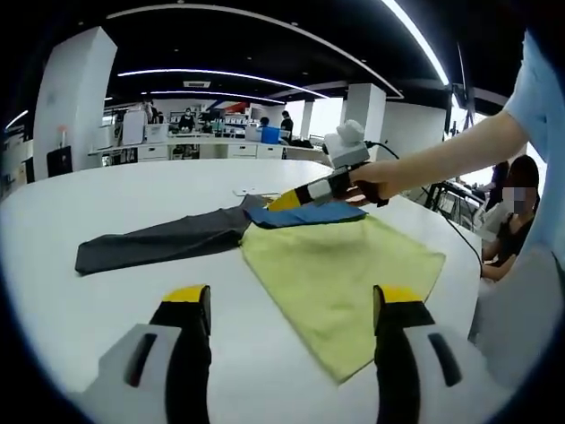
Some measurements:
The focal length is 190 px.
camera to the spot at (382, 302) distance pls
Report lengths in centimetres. 8.2 centimetres
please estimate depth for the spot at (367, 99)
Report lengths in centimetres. 340.8 centimetres
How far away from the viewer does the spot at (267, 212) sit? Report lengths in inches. 15.8 inches
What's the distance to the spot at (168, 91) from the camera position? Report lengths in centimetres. 420.7 centimetres
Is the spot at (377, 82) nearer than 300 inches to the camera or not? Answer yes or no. Yes
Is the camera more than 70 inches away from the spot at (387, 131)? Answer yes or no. Yes
